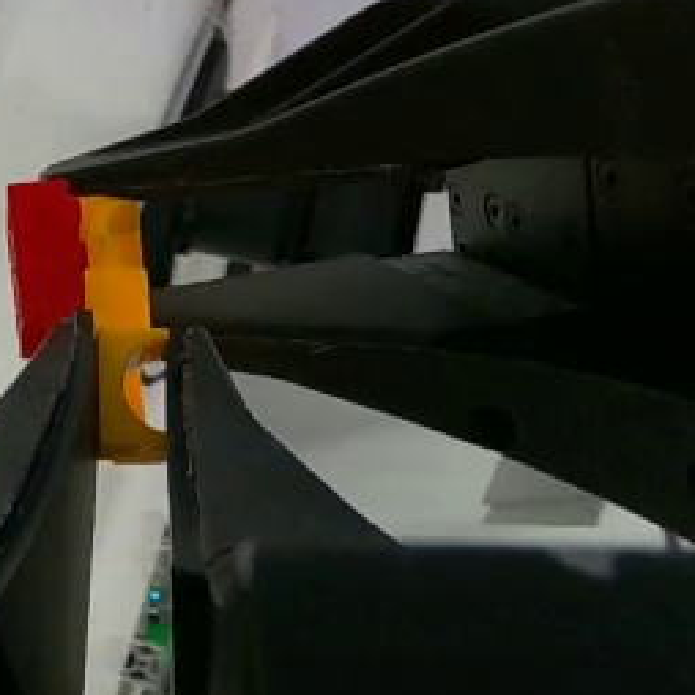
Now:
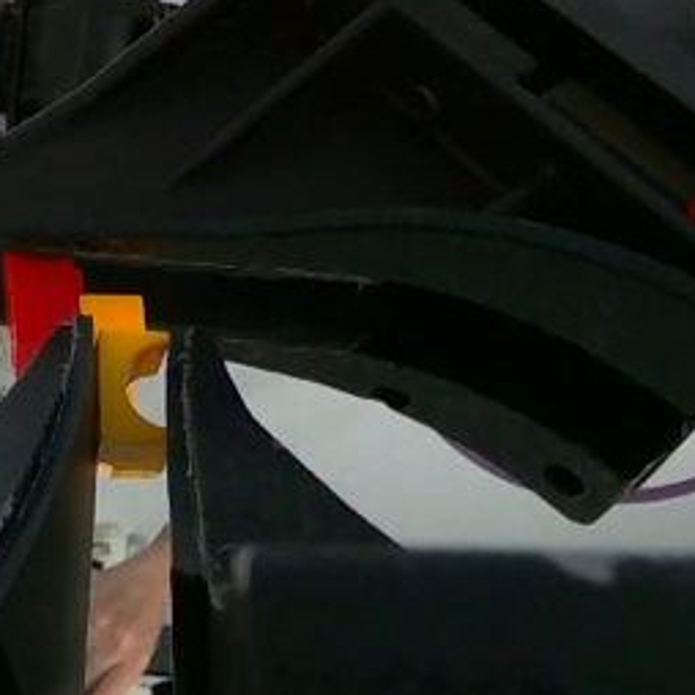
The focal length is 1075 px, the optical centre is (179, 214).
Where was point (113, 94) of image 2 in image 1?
moved
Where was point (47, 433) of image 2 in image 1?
on the gripper
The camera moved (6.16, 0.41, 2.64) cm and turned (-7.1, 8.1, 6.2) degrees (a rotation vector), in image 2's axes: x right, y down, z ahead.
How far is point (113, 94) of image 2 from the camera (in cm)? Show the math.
Match in image 1: it moved, so can't triangulate
Depth ≈ 17.8 cm
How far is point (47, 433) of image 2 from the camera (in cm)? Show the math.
Match in image 1: it moves with the camera, so can't triangulate
Depth ≈ 10.2 cm
